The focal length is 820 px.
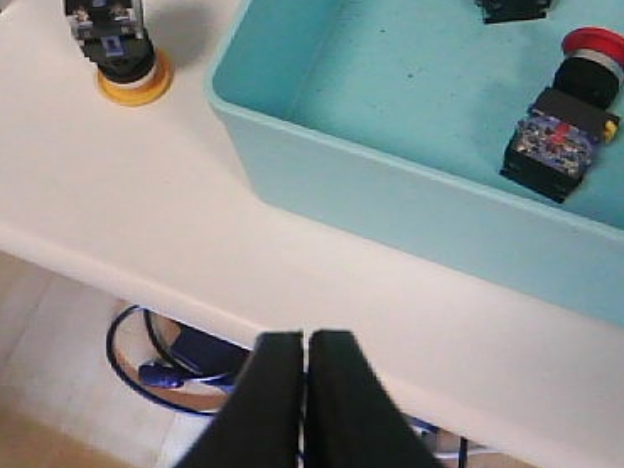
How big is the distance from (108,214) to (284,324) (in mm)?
102

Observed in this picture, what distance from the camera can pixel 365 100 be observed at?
1.354 feet

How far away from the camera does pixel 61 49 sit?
1.428ft

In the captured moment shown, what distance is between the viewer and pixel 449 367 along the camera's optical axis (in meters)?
0.366

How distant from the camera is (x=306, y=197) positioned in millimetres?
362

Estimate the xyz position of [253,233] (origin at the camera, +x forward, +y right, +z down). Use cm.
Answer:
(39.3, -2.8, 0.0)

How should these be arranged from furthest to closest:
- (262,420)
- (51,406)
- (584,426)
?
(51,406) > (584,426) > (262,420)

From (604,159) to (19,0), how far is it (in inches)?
12.51

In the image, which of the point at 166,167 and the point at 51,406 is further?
the point at 51,406

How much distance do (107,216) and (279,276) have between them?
89mm

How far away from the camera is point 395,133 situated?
405 mm

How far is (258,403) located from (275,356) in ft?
0.043

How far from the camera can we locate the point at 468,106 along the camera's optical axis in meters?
0.409

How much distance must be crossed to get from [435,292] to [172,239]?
0.126 m

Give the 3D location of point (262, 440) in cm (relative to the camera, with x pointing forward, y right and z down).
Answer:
(8.5, -0.5, 2.1)

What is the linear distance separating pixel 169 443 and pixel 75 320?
208 millimetres

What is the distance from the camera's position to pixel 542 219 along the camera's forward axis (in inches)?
11.24

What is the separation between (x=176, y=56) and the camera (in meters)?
0.433

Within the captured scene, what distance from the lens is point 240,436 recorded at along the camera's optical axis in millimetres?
85

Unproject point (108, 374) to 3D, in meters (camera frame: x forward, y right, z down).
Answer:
(1.078, -0.262, 0.181)

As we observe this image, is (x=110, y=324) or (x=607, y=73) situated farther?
(x=110, y=324)

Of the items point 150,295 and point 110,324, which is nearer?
point 150,295

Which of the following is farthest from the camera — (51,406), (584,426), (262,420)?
(51,406)
